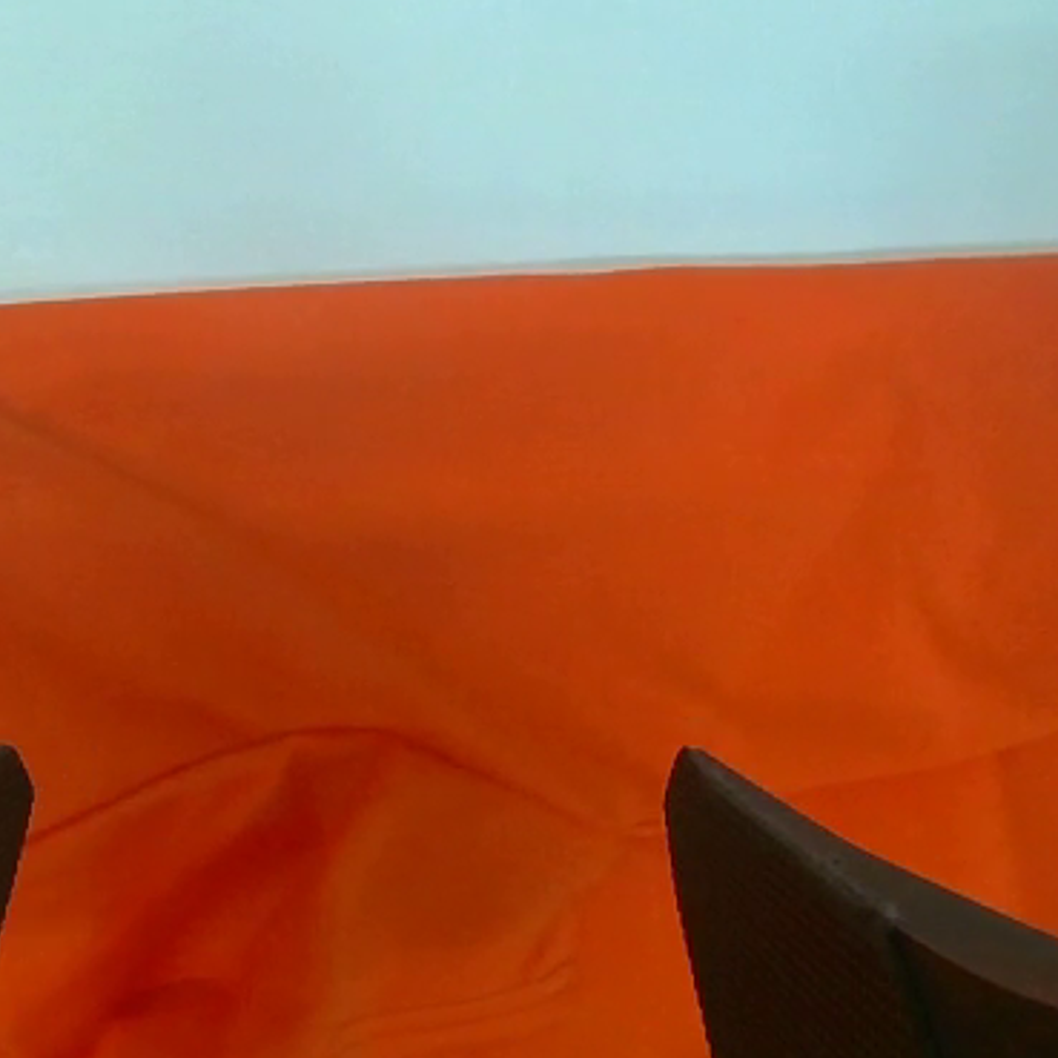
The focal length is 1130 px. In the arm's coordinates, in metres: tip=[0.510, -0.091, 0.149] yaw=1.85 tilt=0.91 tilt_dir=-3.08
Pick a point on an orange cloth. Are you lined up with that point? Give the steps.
Orange cloth: pixel (348, 600)
Spot straight below the gripper: (222, 708)
Offset right in the image ~ 0.031 m
Offset up in the image ~ 0.027 m
Image right, in the arm's axes = (cos(yaw), sin(yaw)) = (cos(1.85), sin(1.85)) = (-0.276, 0.961)
Image up, in the arm's axes = (-sin(yaw), cos(yaw)) = (-0.961, -0.276)
Move = offset right * image right + offset up * image up = 0.031 * (-0.276, 0.961) + 0.027 * (-0.961, -0.276) = (-0.035, 0.022) m
Target = tip + move = (0.510, -0.091) + (-0.035, 0.022) = (0.475, -0.069) m
Length of the move = sqrt((-0.035)**2 + 0.022**2) = 0.041 m
Lined up (within 0.02 m)? 0.041 >= 0.02, so no
